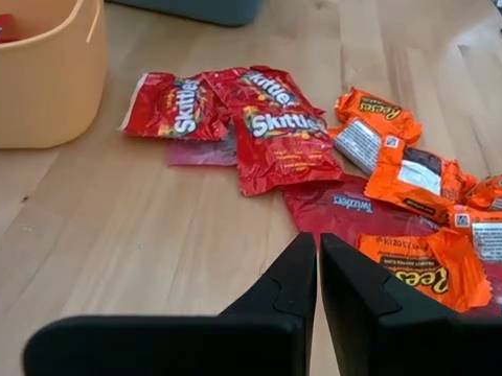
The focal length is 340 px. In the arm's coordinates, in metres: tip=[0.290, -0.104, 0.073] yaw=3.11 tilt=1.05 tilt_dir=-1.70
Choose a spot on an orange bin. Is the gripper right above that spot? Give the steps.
Orange bin: pixel (27, 83)
Spot straight below the gripper: (282, 329)
Offset right in the picture ≈ -0.141 m
Offset up in the picture ≈ 0.096 m
Picture right, in the arm's axes = (cos(yaw), sin(yaw)) = (cos(3.11), sin(3.11)) = (-1.000, 0.032)
Picture up, in the arm's axes = (-sin(yaw), cos(yaw)) = (-0.032, -1.000)
Move = offset right × picture right + offset up × picture up = -0.141 × (-1.000, 0.032) + 0.096 × (-0.032, -1.000) = (0.138, -0.101) m
Goal = tip + move = (0.290, -0.104) + (0.138, -0.101) = (0.428, -0.205) m
Length of the move = √(0.138² + (-0.101)²) = 0.171 m
Lined up (within 0.02 m)? 0.171 ≥ 0.02, so no
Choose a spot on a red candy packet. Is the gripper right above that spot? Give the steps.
Red candy packet: pixel (329, 205)
Spot straight below the gripper: (282, 329)
Offset right in the picture ≈ 0.028 m
Offset up in the picture ≈ 0.075 m
Picture right, in the arm's axes = (cos(yaw), sin(yaw)) = (cos(3.11), sin(3.11)) = (-1.000, 0.032)
Picture up, in the arm's axes = (-sin(yaw), cos(yaw)) = (-0.032, -1.000)
Move = offset right × picture right + offset up × picture up = 0.028 × (-1.000, 0.032) + 0.075 × (-0.032, -1.000) = (-0.030, -0.074) m
Goal = tip + move = (0.290, -0.104) + (-0.030, -0.074) = (0.260, -0.178) m
Length of the move = √((-0.030)² + (-0.074)²) = 0.080 m
Lined up (within 0.02 m)? 0.080 ≥ 0.02, so no
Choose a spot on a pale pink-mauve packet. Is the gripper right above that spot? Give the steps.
Pale pink-mauve packet: pixel (189, 153)
Spot straight below the gripper: (282, 329)
Offset right in the picture ≈ -0.067 m
Offset up in the picture ≈ 0.111 m
Picture right, in the arm's axes = (cos(yaw), sin(yaw)) = (cos(3.11), sin(3.11)) = (-1.000, 0.032)
Picture up, in the arm's axes = (-sin(yaw), cos(yaw)) = (-0.032, -1.000)
Move = offset right × picture right + offset up × picture up = -0.067 × (-1.000, 0.032) + 0.111 × (-0.032, -1.000) = (0.063, -0.113) m
Goal = tip + move = (0.290, -0.104) + (0.063, -0.113) = (0.353, -0.217) m
Length of the move = √(0.063² + (-0.113)²) = 0.129 m
Lined up (within 0.02 m)? 0.129 ≥ 0.02, so no
